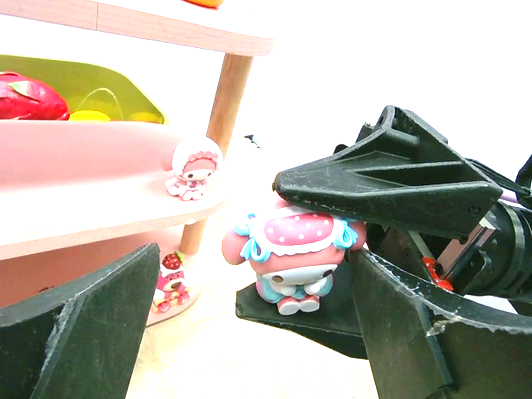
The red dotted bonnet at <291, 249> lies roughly 3.5 cm from the fingertips.
